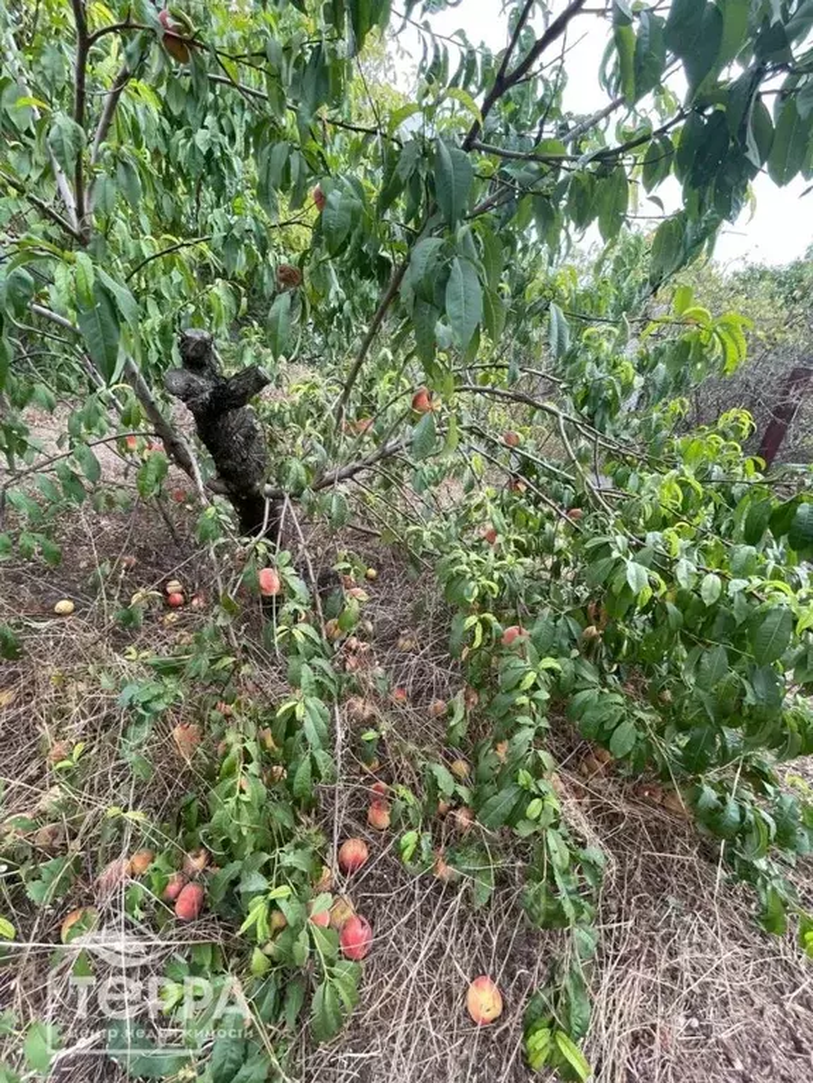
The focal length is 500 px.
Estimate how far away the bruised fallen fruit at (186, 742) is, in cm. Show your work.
Edge pixels: (186, 723), (186, 761)
True size ~ 10.7 cm
Size in pixels = 761 - 723 = 38 px
Depth = focal length * true size / size in pixels = 500 * 10.7 / 38 = 140.8 cm
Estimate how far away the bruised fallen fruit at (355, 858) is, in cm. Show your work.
Edge pixels: (352, 837), (352, 874)
True size ~ 9.2 cm
Size in pixels = 874 - 837 = 37 px
Depth = focal length * true size / size in pixels = 500 * 9.2 / 37 = 124.3 cm
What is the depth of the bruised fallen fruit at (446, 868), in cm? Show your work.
Edge pixels: (435, 855), (454, 882)
True size ~ 8.3 cm
Size in pixels = sqrt((454 - 435)**2 + (882 - 855)**2) = 33 px
Depth = focal length * true size / size in pixels = 500 * 8.3 / 33 = 125.8 cm
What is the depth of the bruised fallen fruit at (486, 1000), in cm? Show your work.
Edge pixels: (484, 975), (484, 1026)
True size ~ 11.3 cm
Size in pixels = 1026 - 975 = 51 px
Depth = focal length * true size / size in pixels = 500 * 11.3 / 51 = 110.8 cm
